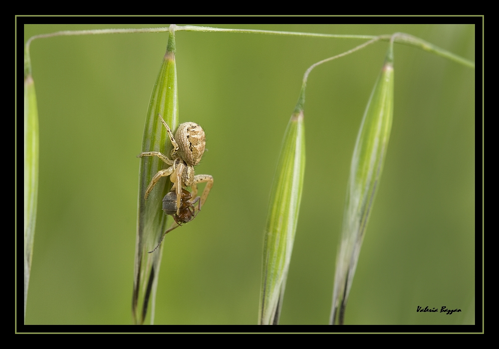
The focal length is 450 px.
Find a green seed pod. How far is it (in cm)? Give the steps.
Position in the image: (154, 201)
Opposite edges: (140, 322), (172, 31)
Span in pixels = √((172 − 140)² + (322 − 31)²) = 293 px
True span ≈ 2.4 cm
Depth = focal length × true span / span in pixels = 450 × 2.4 / 293 = 3.7 cm
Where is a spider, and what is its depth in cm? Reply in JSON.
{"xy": [182, 162], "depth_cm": 4.3}
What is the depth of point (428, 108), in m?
0.049
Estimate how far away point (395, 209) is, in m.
0.050
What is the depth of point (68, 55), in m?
0.044
